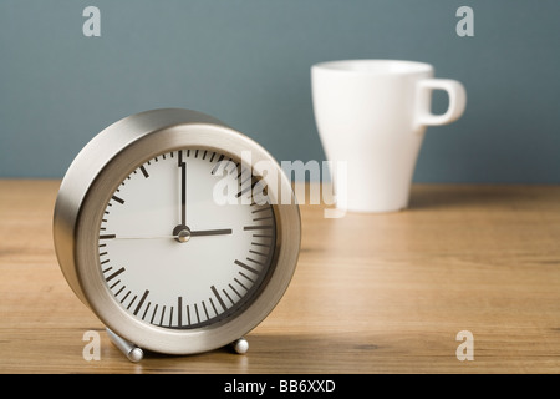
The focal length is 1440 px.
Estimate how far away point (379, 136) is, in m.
0.866
